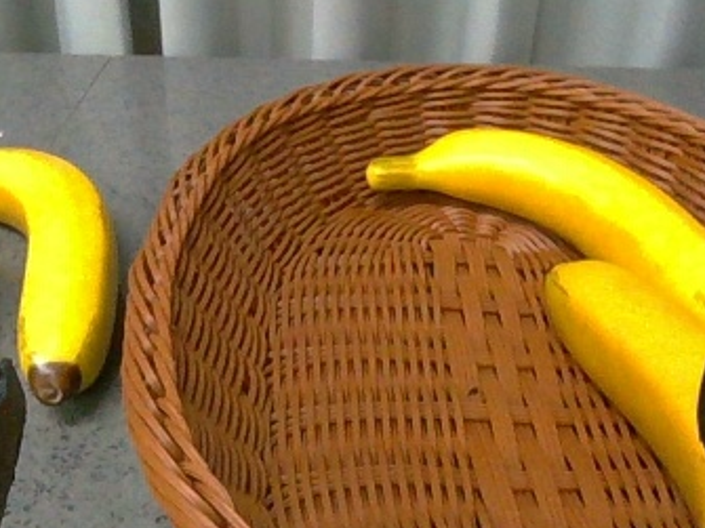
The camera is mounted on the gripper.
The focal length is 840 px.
Question: What is the depth value of the surface at column 104, row 95?
Answer: about 54.8 centimeters

Question: Is the surface at column 323, row 400 more than 60 centimeters from where the picture was taken? Write 1 for yes and 0 for no.
Answer: 0

Question: How far away does the surface at column 222, row 7 sit from the point where this was shot?
Answer: about 61.9 centimeters

Question: How much distance lies between the surface at column 323, row 400 and the surface at column 438, row 449, point to point?
Answer: about 4.4 centimeters

Question: depth from camera for the surface at column 438, row 449
Answer: about 29.4 centimeters

Question: Is it the case that the surface at column 504, row 110 lies farther from the camera than the surface at column 59, row 217? Write 1 for yes and 0 for no.
Answer: 1

Question: Less than 50 centimeters between the lens and the surface at column 335, row 413? Write 1 for yes and 0 for no.
Answer: 1

Question: What is the direct line distance between the surface at column 59, row 217 and the surface at column 222, row 7?
Answer: about 32.1 centimeters

